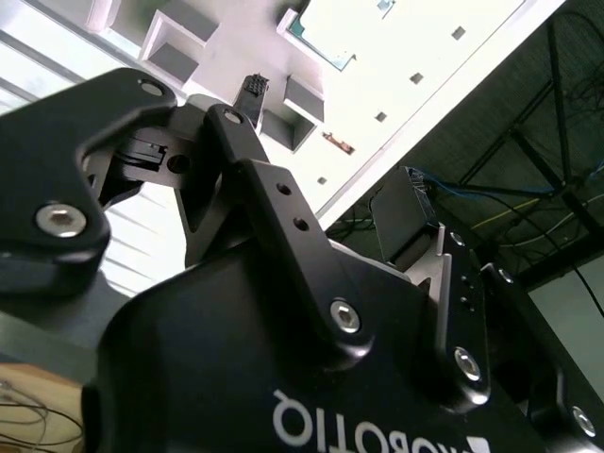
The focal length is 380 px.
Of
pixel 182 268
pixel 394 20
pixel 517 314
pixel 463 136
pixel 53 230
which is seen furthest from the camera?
pixel 463 136

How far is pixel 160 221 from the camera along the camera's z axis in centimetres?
39.3

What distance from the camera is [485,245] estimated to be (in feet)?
5.00

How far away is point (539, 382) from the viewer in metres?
0.10

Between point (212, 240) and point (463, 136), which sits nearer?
point (212, 240)

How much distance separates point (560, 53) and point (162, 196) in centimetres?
122.1

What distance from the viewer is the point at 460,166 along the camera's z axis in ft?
4.19

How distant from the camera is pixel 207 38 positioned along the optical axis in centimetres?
24.2

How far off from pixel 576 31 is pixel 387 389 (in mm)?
1344

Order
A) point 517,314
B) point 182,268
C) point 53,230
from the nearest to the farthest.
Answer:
1. point 53,230
2. point 517,314
3. point 182,268

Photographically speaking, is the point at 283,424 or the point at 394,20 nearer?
the point at 283,424

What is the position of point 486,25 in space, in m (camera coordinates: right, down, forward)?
(0.133, -0.143, 0.263)

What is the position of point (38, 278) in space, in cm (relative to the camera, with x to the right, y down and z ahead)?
(-3.9, 0.8, 5.6)

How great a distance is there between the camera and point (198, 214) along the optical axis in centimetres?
11.5

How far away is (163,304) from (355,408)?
3.8 cm

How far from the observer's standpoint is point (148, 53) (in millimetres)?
246

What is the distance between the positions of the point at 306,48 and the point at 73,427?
4.054ft

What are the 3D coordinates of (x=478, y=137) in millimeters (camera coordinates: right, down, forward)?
(582, -286, 1210)

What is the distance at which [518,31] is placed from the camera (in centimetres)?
26.3

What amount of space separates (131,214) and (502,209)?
139.4 centimetres

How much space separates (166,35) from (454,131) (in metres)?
1.11

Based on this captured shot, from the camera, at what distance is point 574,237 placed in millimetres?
1518
